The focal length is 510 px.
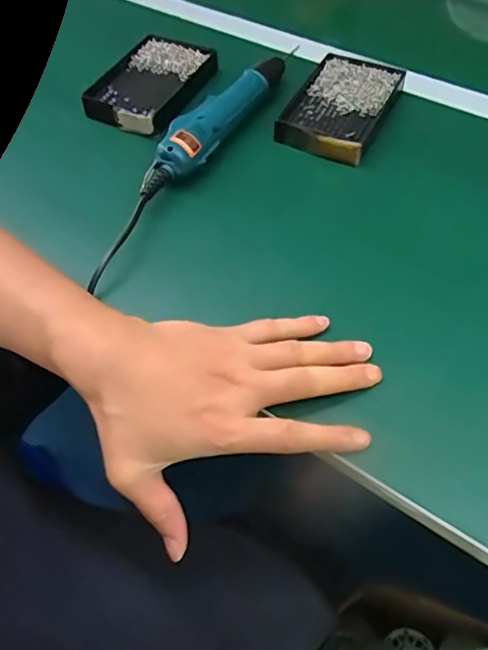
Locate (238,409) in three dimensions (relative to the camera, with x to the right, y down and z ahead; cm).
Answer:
(-0.3, 5.3, 31.8)

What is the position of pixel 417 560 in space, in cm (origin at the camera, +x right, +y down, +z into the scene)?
(18.7, 25.5, 54.8)

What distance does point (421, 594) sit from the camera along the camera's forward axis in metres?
0.542

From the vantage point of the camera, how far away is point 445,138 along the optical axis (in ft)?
1.752

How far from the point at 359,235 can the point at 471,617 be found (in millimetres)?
416

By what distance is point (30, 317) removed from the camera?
13.18 inches

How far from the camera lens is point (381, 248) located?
522mm

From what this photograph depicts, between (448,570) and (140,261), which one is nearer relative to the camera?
(448,570)

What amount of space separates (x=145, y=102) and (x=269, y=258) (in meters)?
0.216

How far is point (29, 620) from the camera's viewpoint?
0.473 metres

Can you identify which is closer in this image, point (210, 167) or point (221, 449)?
point (221, 449)

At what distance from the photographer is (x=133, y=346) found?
0.332m

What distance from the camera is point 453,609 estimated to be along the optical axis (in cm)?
53.3

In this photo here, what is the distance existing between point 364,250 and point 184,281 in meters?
0.232

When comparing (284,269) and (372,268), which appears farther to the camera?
(284,269)

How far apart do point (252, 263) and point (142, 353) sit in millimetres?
305

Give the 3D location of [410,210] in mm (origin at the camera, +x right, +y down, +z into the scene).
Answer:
(164, -113, 500)

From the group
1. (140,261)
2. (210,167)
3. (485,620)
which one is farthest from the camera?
(140,261)

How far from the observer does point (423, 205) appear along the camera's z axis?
0.496 meters

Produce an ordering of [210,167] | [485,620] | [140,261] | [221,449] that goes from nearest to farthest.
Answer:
1. [221,449]
2. [210,167]
3. [485,620]
4. [140,261]

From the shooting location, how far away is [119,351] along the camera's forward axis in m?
0.328

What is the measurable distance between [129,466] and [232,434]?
0.066 m

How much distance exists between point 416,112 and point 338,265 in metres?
0.188
